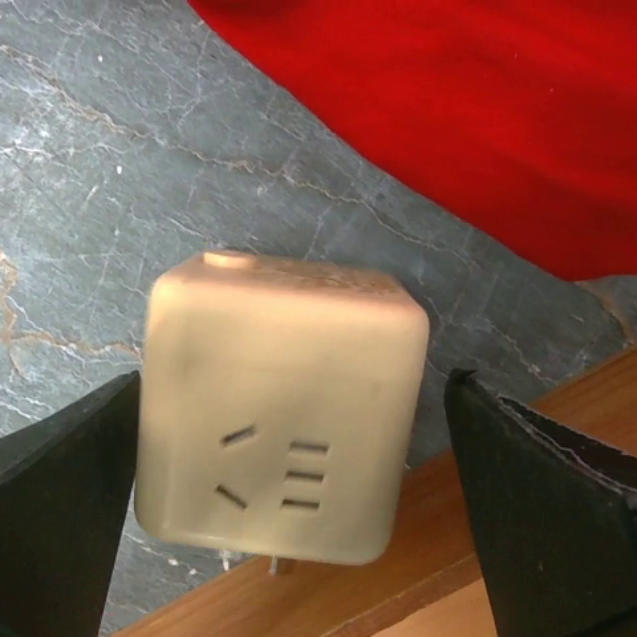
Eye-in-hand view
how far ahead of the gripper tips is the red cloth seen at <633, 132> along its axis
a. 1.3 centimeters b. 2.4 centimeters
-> a
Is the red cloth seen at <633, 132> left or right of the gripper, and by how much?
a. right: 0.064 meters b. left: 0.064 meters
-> a
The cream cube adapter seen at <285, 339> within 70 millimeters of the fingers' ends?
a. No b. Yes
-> b
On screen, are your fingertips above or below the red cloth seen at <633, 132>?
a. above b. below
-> b
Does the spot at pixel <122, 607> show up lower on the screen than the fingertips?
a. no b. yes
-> b
